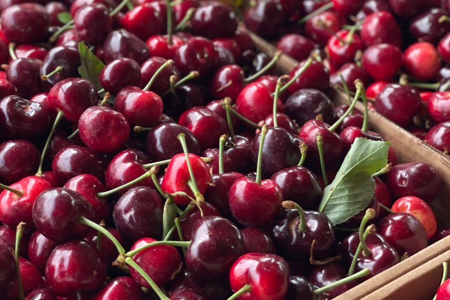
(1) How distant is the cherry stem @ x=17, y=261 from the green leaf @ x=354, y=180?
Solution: They're about 0.152 m apart.
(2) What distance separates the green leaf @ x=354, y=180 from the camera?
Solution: Approximately 0.512 m.
